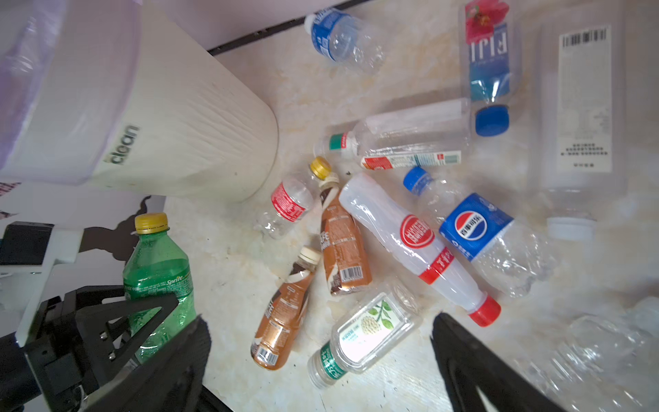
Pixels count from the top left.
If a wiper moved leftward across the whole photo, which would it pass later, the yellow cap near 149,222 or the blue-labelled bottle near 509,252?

the yellow cap

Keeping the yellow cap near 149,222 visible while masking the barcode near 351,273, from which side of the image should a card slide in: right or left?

right

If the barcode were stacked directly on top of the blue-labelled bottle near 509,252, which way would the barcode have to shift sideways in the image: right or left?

right

